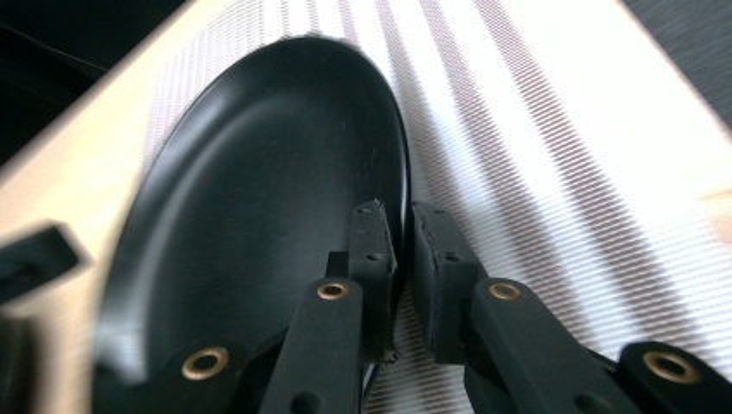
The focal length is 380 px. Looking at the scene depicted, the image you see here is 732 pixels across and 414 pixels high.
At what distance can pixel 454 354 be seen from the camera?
79mm

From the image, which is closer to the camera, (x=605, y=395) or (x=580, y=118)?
(x=605, y=395)

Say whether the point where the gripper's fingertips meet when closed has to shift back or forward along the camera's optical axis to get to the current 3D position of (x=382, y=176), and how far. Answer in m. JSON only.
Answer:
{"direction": "forward", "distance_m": 0.023}

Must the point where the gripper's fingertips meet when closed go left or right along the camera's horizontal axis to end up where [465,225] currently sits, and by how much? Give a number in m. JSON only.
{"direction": "right", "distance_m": 0.028}

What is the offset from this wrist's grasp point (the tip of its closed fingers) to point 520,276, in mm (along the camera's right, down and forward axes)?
(41, 16, 9)

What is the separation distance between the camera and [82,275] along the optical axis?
0.297m

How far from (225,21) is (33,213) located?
12.58 inches

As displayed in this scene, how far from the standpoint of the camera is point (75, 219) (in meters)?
0.344

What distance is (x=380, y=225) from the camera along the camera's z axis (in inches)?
3.66

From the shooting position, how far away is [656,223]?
4.20 inches

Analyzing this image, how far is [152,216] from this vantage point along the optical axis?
0.233 meters

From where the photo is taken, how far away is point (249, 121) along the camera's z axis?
0.210 meters

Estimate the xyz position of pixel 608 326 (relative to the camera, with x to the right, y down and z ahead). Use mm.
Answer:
(68, 34, 105)

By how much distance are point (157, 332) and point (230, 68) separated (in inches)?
5.96

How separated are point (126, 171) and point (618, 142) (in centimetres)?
34.6

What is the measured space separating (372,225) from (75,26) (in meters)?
1.705

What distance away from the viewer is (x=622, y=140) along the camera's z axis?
4.68 inches

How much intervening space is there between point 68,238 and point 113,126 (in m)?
0.260

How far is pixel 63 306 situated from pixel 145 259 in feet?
0.447

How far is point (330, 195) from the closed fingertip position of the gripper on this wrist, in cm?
6.3

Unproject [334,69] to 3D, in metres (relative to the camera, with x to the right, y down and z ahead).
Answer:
(-0.014, -0.062, 0.169)

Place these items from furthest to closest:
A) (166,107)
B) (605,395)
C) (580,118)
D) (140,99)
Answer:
(140,99) > (166,107) > (580,118) > (605,395)

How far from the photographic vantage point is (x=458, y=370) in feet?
0.401

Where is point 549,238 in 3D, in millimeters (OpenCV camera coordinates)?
(60, 10, 121)

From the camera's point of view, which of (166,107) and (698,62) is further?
(698,62)

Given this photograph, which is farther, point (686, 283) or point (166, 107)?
point (166, 107)

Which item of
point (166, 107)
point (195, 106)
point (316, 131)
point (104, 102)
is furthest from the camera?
point (104, 102)
